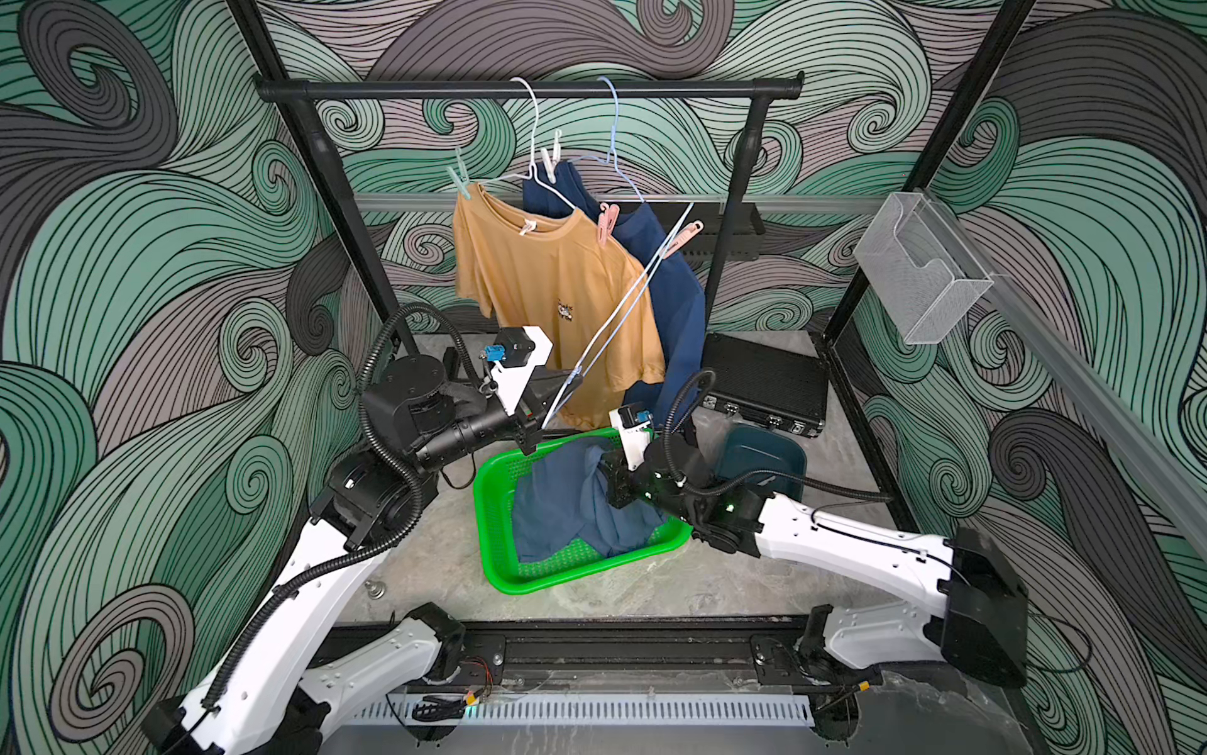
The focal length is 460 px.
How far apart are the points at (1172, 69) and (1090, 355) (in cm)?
34.6
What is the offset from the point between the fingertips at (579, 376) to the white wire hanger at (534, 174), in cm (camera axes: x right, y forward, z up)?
-6.5, 7.9, 27.7
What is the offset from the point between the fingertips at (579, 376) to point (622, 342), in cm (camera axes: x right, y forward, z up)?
6.1, 15.4, 5.1
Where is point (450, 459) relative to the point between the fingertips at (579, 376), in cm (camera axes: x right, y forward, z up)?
-13.0, -8.1, -8.4
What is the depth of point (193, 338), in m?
0.646
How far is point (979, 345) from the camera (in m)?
0.806
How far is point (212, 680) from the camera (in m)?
0.371
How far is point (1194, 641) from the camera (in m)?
0.519
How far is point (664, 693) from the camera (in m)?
0.724
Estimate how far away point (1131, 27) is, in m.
0.578
